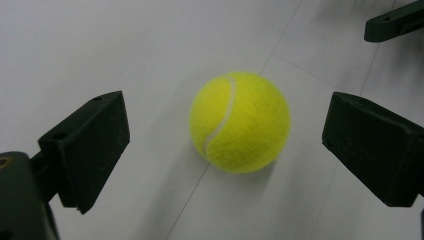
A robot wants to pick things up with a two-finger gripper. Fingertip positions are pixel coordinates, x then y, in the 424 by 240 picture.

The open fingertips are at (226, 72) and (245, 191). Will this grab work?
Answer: Yes

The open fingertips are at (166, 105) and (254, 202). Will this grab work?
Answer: No

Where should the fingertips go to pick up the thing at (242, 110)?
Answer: [[182, 93], [290, 162]]

